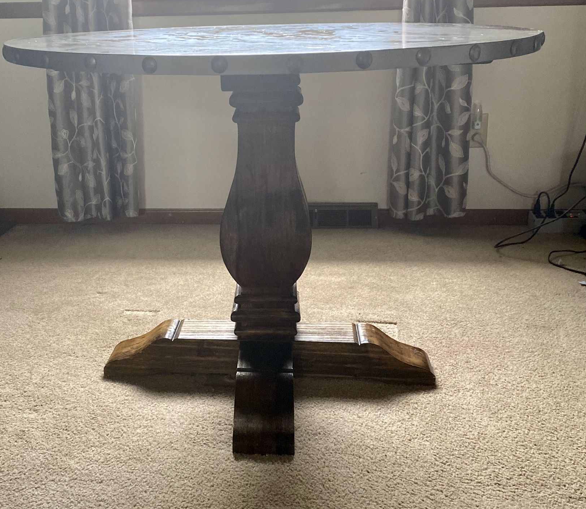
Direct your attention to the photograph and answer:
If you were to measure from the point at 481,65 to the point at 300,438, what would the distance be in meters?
1.86

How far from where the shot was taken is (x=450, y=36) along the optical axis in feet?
4.55

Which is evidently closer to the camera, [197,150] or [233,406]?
[233,406]

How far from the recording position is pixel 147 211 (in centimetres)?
290

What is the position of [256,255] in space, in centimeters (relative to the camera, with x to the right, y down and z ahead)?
(-8, 0, 146)

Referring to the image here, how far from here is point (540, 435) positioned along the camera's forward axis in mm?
1396

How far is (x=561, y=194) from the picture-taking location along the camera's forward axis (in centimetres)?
277

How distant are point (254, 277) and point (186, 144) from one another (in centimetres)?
145

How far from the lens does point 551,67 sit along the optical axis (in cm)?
266

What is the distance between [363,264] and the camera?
7.91 ft

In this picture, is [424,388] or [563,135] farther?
[563,135]

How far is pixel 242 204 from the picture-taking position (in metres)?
1.43

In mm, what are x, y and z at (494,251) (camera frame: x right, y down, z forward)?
(759, -10, 2522)

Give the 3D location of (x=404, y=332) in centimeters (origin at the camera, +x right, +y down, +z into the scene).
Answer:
(31, 22, 186)

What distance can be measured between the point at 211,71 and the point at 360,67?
0.79 ft

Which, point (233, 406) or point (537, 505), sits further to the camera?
point (233, 406)

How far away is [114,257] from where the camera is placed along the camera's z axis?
2.50 m

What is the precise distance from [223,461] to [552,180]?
2.04 m

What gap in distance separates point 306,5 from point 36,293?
1.49 metres

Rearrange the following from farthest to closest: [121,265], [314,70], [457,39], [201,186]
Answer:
[201,186]
[121,265]
[457,39]
[314,70]

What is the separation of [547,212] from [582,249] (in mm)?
253

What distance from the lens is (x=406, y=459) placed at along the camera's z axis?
131cm

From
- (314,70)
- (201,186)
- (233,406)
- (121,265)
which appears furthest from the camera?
(201,186)
